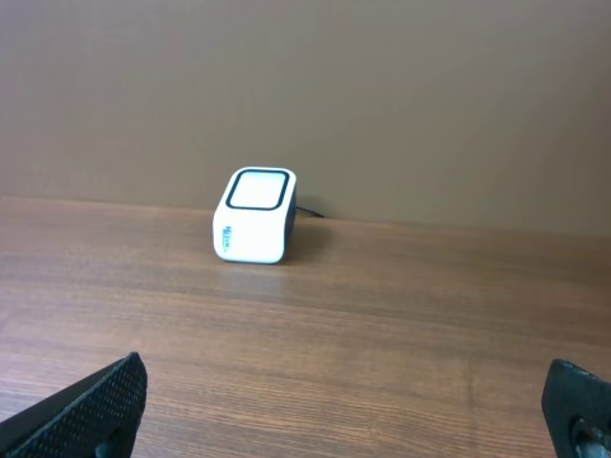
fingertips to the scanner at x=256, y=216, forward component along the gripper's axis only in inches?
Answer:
15.3
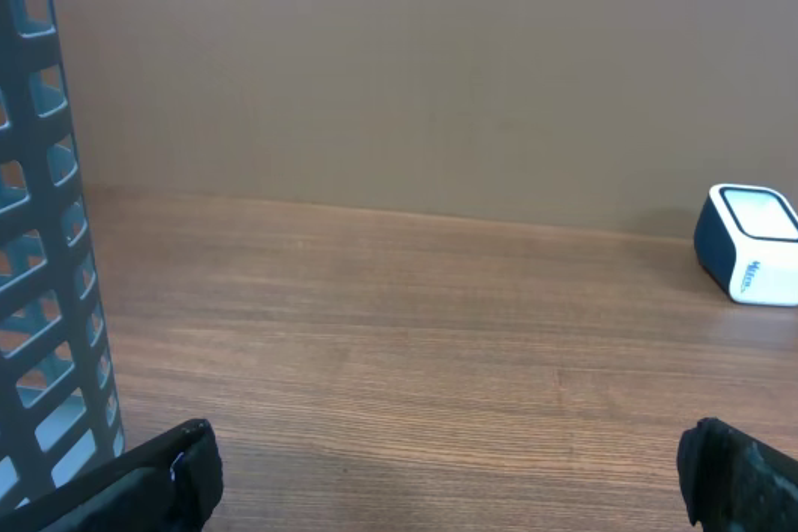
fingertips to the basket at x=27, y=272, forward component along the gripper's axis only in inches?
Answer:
3.0
